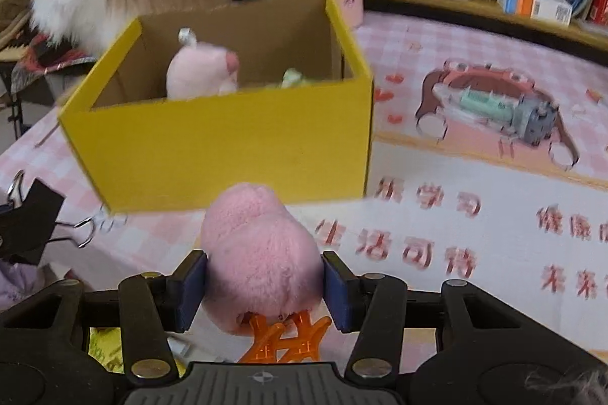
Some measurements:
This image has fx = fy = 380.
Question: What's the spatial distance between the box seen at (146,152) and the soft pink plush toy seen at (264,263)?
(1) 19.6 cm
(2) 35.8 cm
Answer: (1)

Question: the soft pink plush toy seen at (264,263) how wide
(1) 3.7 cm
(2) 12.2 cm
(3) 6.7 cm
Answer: (1)

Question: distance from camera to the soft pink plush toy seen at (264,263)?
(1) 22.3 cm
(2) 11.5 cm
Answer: (2)

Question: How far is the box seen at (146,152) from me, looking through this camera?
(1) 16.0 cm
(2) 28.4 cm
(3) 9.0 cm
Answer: (2)

